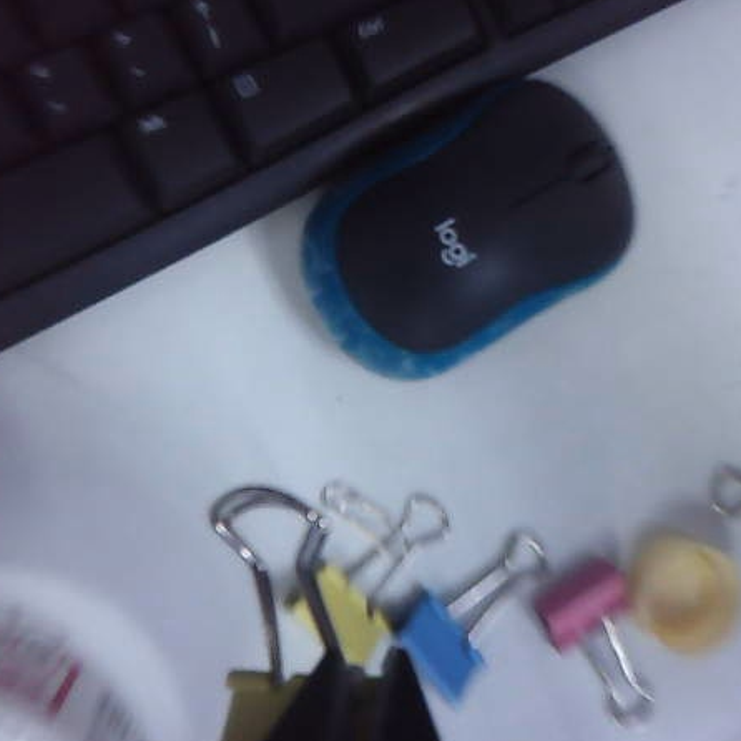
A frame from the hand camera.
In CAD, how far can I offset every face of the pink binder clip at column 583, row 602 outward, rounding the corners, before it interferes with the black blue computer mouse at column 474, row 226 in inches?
2.9
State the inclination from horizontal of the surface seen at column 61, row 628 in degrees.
1
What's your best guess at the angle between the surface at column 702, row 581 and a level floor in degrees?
13
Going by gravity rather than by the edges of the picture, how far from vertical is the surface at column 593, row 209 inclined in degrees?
64
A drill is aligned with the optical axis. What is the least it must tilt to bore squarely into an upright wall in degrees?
80
